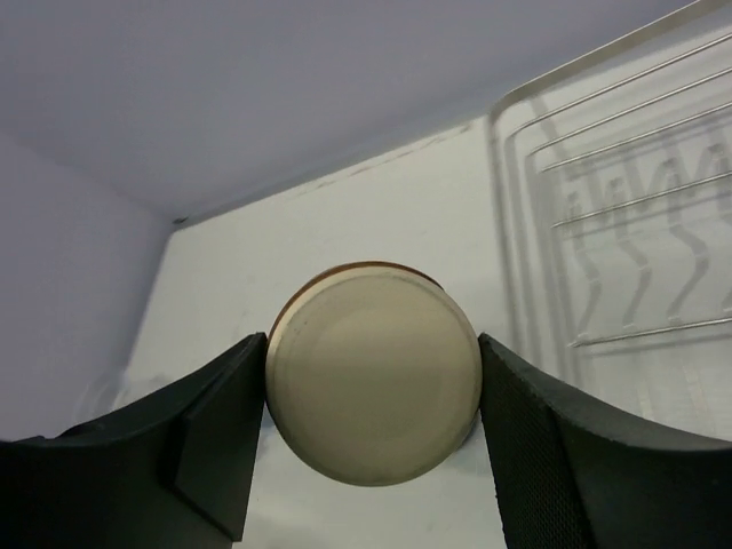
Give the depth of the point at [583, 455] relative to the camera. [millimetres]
~71 millimetres.
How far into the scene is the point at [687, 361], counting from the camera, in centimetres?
~31.2 centimetres.
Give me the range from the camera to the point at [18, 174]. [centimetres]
~74.1 centimetres.
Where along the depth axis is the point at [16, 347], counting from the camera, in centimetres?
~70.8 centimetres.
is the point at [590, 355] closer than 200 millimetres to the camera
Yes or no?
No.
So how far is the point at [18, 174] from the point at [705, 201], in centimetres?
~94.5 centimetres.
